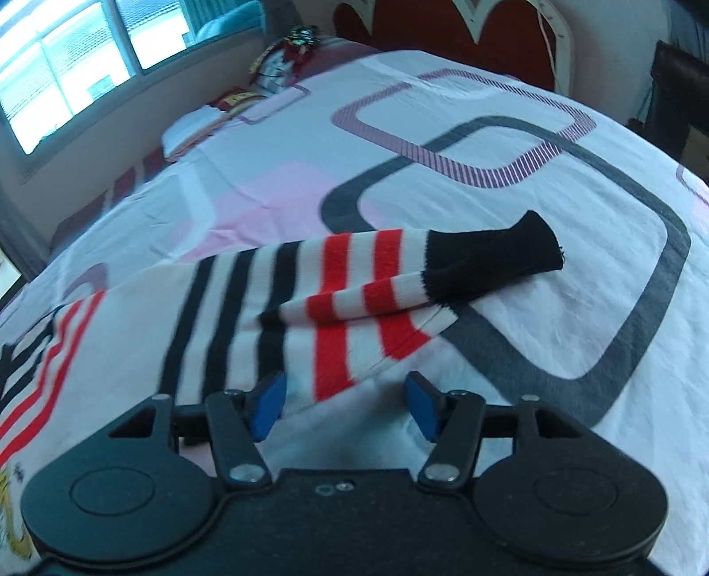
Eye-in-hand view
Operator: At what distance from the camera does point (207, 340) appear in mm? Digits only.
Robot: 197
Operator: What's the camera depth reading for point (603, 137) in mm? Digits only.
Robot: 246
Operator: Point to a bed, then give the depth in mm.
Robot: (487, 146), 264 millimetres
